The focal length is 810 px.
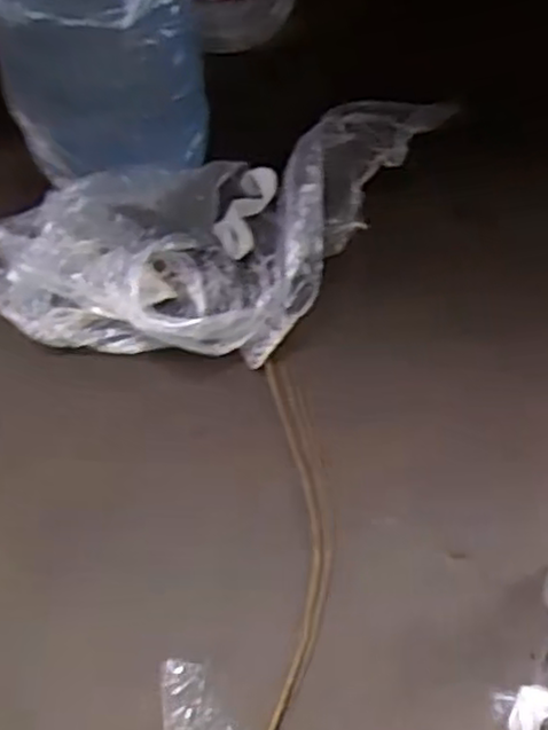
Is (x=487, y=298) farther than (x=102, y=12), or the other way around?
(x=487, y=298)

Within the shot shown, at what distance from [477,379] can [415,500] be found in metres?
0.259

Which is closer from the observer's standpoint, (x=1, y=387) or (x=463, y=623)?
(x=463, y=623)

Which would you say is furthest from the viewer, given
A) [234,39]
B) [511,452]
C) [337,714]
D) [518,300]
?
[234,39]

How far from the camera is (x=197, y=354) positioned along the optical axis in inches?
48.40

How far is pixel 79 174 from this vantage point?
1.304 meters

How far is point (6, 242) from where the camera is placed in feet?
4.167

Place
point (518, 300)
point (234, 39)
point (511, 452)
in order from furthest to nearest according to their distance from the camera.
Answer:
point (234, 39), point (518, 300), point (511, 452)

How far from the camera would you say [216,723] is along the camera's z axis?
1005mm

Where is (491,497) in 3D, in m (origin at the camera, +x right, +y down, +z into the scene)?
(0.305, 0.187, 1.117)

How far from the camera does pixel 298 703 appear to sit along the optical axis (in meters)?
1.012

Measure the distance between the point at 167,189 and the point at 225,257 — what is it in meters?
0.132

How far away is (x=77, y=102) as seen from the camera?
119.3 cm

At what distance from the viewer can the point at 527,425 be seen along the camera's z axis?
1208mm

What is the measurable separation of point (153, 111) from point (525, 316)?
65.5 cm

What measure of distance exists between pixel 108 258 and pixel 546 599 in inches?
31.35

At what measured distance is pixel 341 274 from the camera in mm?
1294

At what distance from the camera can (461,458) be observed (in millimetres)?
1158

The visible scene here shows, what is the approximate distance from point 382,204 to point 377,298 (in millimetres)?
163

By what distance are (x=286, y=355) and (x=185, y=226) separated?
0.888ft

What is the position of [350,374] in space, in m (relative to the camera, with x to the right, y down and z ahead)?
(0.115, 0.014, 1.217)

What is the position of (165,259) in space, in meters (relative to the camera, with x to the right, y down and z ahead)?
(-0.164, -0.159, 1.267)

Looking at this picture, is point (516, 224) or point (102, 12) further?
point (516, 224)
